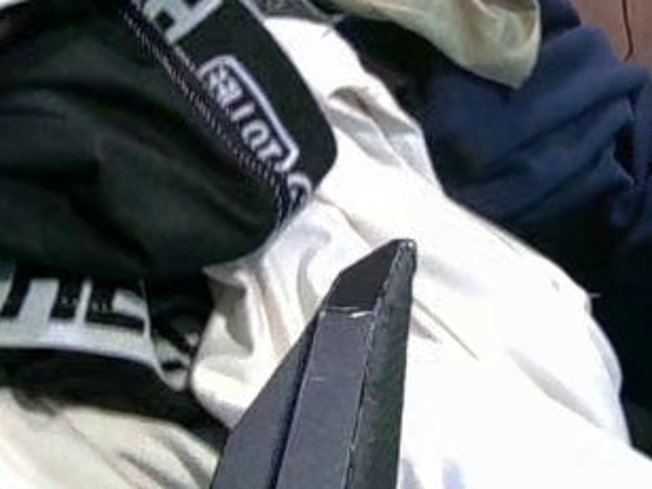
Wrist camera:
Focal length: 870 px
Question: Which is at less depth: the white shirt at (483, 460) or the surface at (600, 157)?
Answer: The white shirt at (483, 460)

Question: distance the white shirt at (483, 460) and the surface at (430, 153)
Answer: 0.106 m

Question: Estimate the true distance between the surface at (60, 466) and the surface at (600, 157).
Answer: 0.188 m

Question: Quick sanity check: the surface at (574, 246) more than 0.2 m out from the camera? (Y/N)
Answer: Y

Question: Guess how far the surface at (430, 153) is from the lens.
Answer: 0.262 m

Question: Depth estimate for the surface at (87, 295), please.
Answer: 0.187 m

